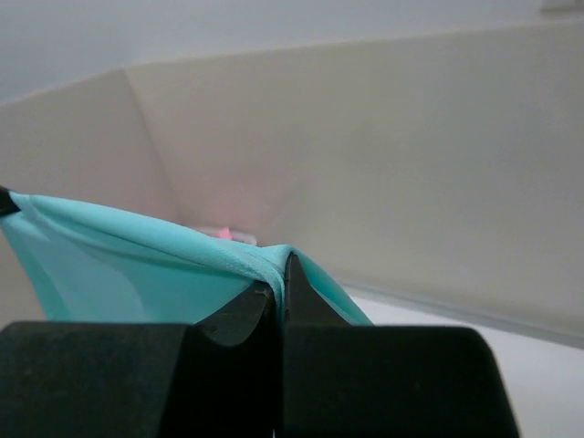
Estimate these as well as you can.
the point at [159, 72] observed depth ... 78.5 centimetres
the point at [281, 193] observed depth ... 82.3 centimetres
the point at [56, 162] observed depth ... 72.7 centimetres
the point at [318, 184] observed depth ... 75.8 centimetres
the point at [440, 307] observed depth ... 76.5 centimetres
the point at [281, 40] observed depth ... 64.8 centimetres
